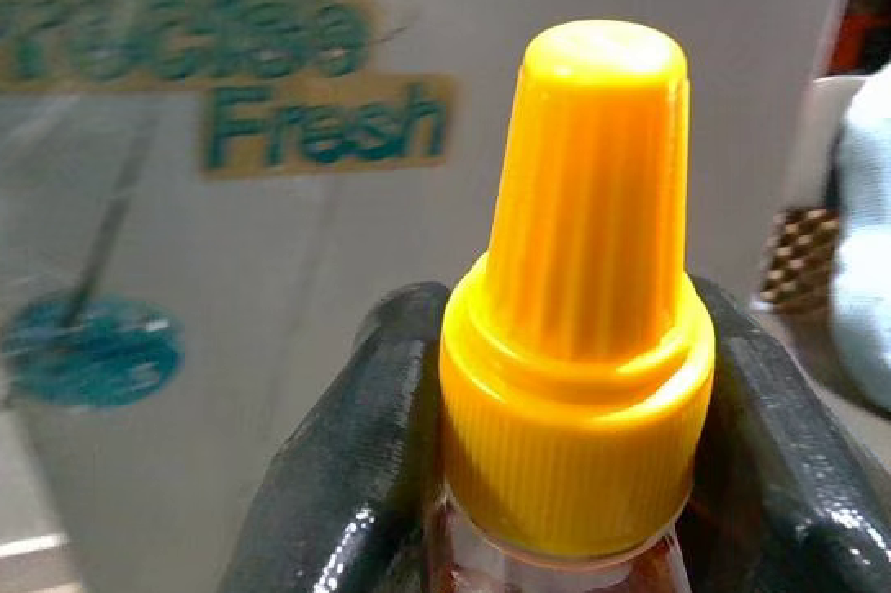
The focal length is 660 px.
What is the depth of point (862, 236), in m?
0.796
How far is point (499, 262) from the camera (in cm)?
6.2
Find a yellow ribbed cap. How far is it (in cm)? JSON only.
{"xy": [577, 291], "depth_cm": 5.8}
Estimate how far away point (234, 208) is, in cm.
28.8
